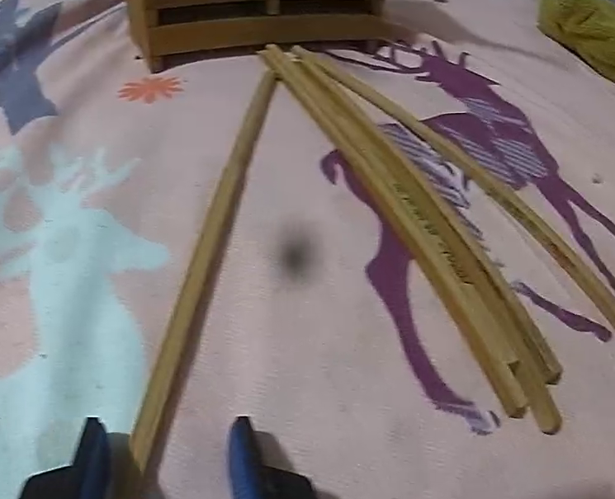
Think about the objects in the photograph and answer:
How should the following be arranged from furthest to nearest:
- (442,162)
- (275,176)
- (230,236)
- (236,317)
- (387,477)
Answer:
(442,162) → (275,176) → (230,236) → (236,317) → (387,477)

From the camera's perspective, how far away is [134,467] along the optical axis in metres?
0.11

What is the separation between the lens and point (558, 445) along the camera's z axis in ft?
0.46

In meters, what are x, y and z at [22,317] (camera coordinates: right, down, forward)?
(-0.083, 0.019, 0.132)

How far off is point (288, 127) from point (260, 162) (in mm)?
30

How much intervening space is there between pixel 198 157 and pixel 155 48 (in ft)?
0.28

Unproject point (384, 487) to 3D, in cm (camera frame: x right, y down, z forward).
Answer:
(2.3, 6.0, 12.1)

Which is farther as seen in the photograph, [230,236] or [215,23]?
[215,23]

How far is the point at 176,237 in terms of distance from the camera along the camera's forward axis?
0.16m

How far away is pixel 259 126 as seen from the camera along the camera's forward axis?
0.707ft

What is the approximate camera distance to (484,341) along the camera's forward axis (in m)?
0.15

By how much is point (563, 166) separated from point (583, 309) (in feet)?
0.31

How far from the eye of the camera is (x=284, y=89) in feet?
0.80

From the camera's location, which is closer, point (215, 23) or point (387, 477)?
point (387, 477)

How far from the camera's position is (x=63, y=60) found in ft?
0.79

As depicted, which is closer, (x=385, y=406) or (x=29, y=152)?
(x=385, y=406)

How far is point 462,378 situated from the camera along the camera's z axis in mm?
149

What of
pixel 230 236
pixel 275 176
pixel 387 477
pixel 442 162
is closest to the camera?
pixel 387 477

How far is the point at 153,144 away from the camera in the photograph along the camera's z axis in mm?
196

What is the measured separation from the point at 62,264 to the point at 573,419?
17.6 centimetres

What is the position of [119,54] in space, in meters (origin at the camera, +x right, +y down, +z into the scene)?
(-0.096, -0.110, 0.250)

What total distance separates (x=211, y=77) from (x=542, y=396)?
7.96 inches

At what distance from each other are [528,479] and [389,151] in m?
0.14
